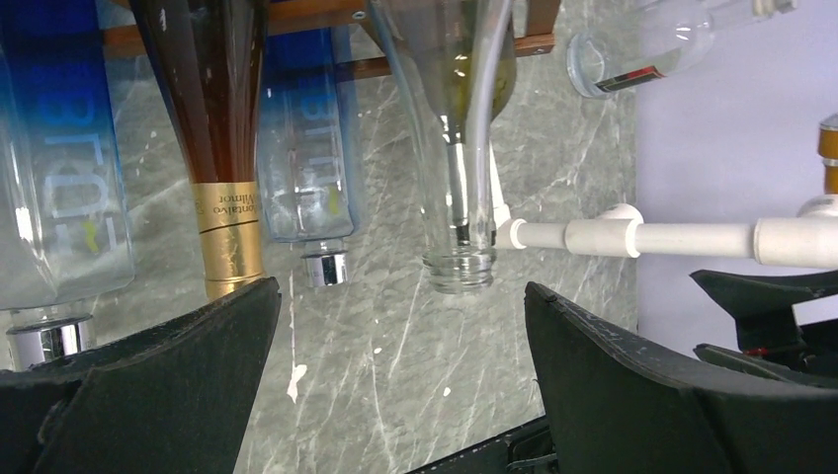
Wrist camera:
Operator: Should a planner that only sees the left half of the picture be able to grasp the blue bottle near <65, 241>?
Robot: yes
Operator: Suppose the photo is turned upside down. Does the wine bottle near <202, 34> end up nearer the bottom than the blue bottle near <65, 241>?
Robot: yes
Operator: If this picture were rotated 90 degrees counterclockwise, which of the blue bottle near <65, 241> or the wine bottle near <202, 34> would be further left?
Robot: the wine bottle
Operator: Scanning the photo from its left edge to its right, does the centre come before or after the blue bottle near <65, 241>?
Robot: after
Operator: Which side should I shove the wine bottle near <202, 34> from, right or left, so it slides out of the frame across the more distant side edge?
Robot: left
